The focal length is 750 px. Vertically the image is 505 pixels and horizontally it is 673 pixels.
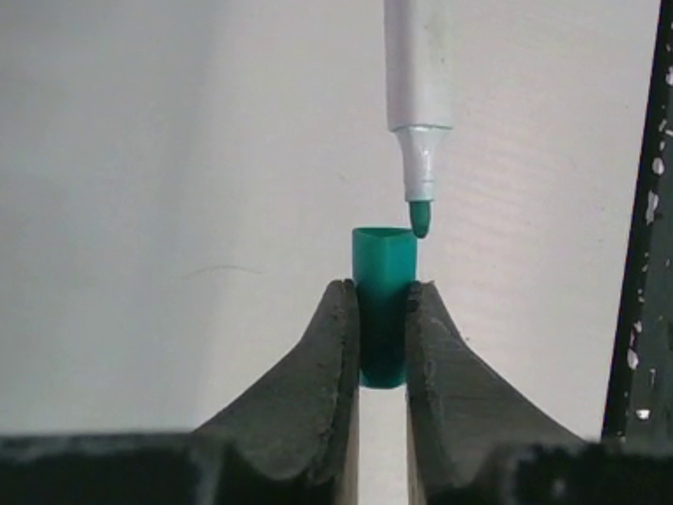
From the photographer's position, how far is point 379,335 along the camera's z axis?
4.47 inches

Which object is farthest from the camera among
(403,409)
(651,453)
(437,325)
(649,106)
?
(649,106)

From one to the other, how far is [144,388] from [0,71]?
0.096 metres

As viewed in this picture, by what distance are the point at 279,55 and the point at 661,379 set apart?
16.3 centimetres

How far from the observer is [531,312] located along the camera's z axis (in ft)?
0.785

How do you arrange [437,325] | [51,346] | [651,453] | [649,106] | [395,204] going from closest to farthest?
[651,453] → [437,325] → [51,346] → [395,204] → [649,106]

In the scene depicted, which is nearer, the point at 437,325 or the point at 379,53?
the point at 437,325

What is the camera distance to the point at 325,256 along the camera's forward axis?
0.227 metres

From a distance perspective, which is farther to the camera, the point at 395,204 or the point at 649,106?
the point at 649,106

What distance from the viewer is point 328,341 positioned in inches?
4.42

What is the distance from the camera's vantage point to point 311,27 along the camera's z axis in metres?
0.231

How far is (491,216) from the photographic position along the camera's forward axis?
9.40 inches

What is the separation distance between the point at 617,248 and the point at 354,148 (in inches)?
3.76

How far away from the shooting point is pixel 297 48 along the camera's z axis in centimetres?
23.0

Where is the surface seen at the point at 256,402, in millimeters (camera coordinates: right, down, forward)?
(-9, 17, 91)

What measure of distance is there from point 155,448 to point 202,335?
0.185 m

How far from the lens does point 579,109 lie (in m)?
0.248

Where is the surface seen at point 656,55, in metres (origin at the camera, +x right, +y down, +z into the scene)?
(0.114, -0.070, 0.256)

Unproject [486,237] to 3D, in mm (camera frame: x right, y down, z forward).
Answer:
(48, -5, 238)

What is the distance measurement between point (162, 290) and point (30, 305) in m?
0.034

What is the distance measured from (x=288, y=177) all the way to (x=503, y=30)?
89 mm

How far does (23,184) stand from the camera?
8.34 inches

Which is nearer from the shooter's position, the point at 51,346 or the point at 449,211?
the point at 51,346
